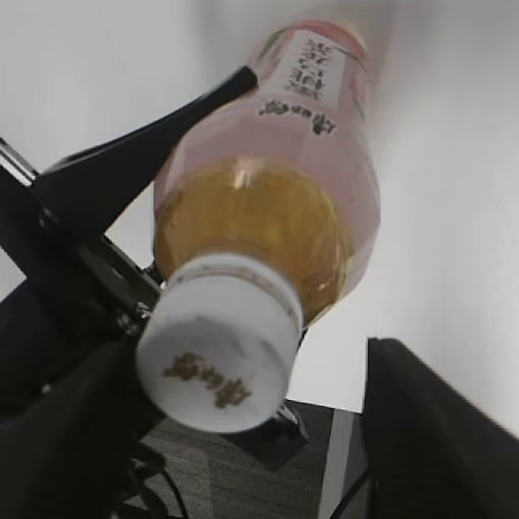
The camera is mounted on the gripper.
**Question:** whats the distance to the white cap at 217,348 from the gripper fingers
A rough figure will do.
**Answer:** Close to 3 centimetres.

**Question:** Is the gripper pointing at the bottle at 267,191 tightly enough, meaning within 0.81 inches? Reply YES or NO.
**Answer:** NO

